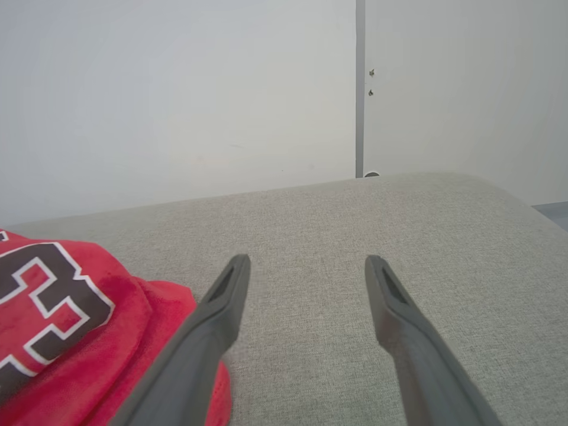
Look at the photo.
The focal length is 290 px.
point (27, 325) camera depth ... 0.165 m.
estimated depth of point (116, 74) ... 0.522 m.
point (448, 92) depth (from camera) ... 0.612 m.
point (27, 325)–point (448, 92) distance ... 0.740 m.
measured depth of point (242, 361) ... 0.202 m.
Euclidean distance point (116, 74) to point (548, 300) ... 0.661 m.
